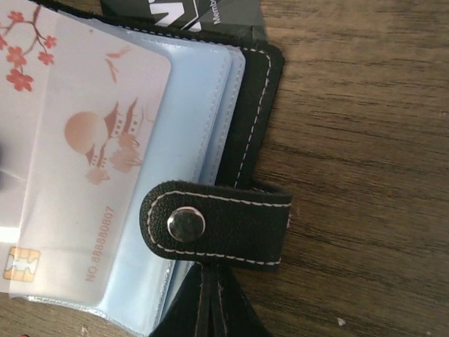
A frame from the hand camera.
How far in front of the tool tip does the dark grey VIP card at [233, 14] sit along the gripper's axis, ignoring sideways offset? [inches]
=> 1.5 in in the pointing direction.
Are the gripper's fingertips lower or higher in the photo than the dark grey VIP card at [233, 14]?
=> In the photo, the gripper's fingertips appear lower than the dark grey VIP card at [233, 14].
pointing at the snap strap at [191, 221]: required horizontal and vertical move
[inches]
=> Go 0.2 in left and 1.1 in up.
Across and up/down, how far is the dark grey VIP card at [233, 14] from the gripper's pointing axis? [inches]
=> Shift 0.3 in right and 3.1 in up.
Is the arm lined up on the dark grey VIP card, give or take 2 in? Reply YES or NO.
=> NO.
